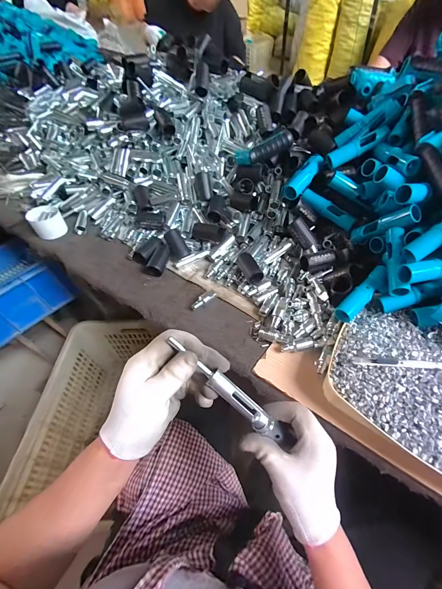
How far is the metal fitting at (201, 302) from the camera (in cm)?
51.6
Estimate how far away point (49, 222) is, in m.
0.62
